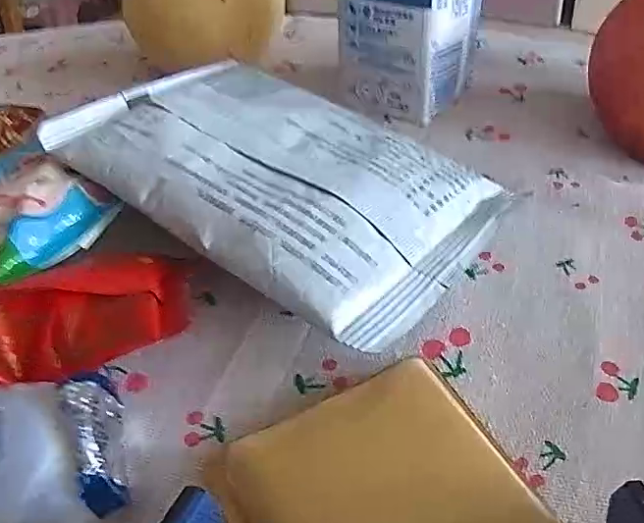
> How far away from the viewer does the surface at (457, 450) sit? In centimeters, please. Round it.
12cm.
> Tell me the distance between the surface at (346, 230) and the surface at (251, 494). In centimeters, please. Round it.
7cm.
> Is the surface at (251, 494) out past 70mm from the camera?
Yes.
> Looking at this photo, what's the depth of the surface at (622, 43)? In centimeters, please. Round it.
20cm.
